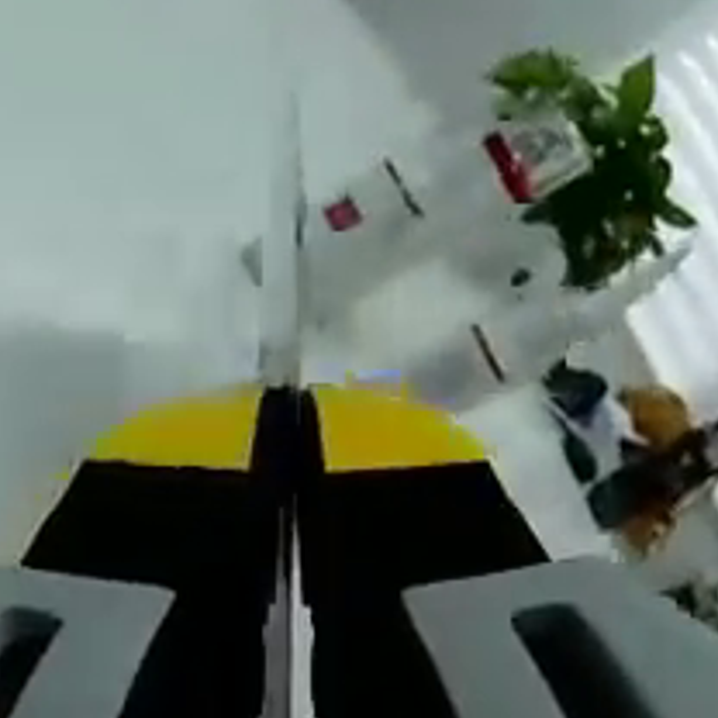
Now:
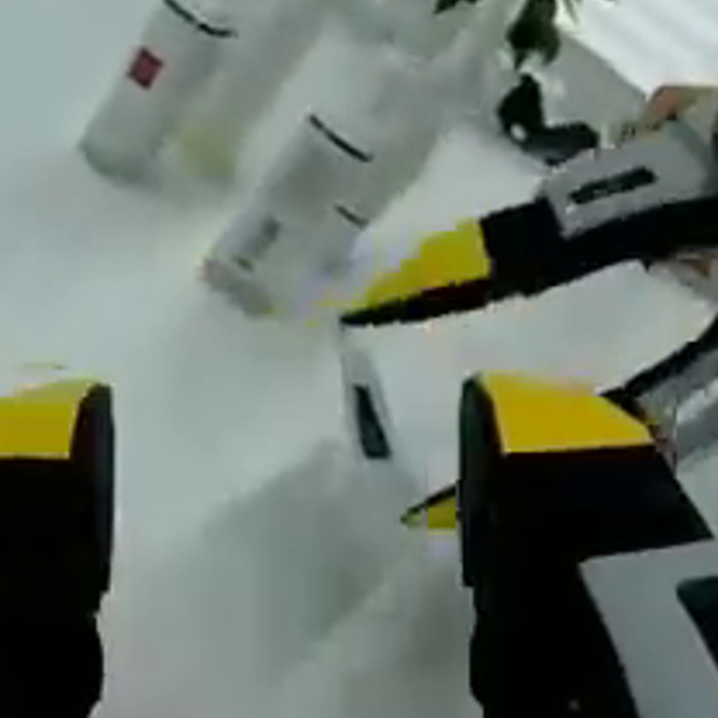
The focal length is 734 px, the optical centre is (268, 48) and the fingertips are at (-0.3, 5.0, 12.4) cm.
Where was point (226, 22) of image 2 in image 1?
[422, 201]
